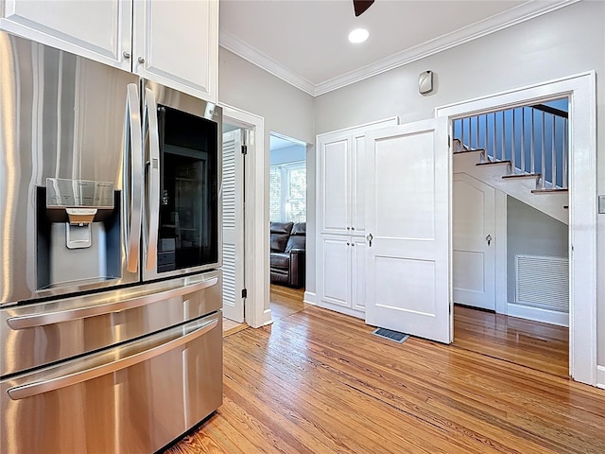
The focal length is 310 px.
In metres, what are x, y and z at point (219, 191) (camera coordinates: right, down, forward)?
(-0.47, -0.20, 1.75)

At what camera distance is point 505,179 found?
3516 millimetres

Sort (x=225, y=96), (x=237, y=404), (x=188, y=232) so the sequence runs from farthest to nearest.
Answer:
(x=225, y=96) > (x=237, y=404) > (x=188, y=232)

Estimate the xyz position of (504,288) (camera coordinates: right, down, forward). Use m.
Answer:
(2.41, 0.74, 3.69)

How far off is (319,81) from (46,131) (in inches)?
124

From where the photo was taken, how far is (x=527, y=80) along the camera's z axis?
8.01 ft

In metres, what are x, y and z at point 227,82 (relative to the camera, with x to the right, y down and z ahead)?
(-0.69, -1.33, 2.84)

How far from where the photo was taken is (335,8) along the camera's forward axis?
2373mm

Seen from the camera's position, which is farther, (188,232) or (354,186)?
(354,186)

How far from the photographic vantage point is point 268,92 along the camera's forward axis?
3.28 m

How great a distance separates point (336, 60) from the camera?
10.5ft

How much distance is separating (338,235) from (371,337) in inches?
48.1

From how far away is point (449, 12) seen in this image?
2463 mm

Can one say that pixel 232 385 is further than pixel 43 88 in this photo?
Yes

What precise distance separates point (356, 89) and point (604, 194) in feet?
7.97

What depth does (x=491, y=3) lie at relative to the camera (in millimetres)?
2354

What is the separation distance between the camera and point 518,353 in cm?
264

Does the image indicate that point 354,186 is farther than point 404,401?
Yes

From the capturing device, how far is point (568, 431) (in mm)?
1680

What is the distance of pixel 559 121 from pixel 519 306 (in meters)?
2.30

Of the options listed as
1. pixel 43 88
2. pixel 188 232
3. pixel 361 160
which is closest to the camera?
pixel 43 88

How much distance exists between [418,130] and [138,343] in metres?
2.77

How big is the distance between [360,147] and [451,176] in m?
1.09
